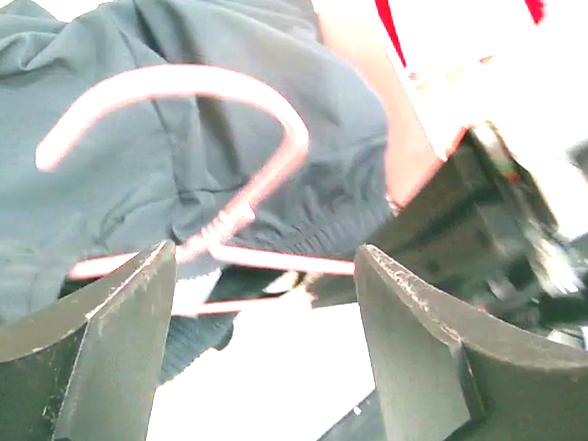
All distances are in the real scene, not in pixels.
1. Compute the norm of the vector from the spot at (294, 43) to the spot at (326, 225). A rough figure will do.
About 13 centimetres.
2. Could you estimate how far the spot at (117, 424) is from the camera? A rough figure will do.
About 10 centimetres.
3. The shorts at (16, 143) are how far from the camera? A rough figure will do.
About 29 centimetres.
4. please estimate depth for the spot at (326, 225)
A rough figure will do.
About 36 centimetres.
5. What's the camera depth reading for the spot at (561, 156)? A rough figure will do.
About 16 centimetres.
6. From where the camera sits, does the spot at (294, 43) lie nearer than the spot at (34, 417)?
No.
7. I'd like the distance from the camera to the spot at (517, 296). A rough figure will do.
About 23 centimetres.
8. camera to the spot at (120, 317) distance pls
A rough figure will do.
About 10 centimetres.
